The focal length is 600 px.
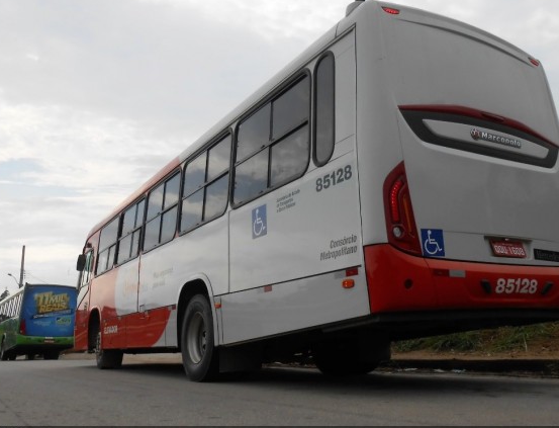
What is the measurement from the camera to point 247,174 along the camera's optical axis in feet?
21.3

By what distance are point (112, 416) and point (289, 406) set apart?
134 centimetres

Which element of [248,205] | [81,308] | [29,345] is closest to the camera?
[248,205]

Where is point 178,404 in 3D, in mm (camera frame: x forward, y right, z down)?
(5118, -851, 1601)

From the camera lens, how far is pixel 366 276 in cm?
452

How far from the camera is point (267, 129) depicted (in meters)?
6.19

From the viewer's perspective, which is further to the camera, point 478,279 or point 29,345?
point 29,345

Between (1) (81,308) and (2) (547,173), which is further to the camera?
(1) (81,308)

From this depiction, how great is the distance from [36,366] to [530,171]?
504 inches

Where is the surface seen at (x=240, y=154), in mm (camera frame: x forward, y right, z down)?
(6702, -437, -662)

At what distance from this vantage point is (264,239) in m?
5.92

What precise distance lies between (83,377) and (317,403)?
5.43 metres

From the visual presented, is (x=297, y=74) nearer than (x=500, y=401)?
No

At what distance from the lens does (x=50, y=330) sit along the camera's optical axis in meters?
24.8

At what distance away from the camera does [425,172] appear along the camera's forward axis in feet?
15.7

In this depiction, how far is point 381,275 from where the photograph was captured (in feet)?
14.5

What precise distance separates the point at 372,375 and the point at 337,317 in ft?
10.3

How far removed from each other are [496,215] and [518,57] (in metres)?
1.91

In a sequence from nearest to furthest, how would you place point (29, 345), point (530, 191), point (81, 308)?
point (530, 191), point (81, 308), point (29, 345)

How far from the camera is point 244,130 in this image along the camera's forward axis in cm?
668

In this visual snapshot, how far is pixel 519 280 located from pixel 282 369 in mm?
5669

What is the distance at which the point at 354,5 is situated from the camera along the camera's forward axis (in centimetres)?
531

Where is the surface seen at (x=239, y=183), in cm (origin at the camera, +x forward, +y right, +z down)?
(663, -44, -33)
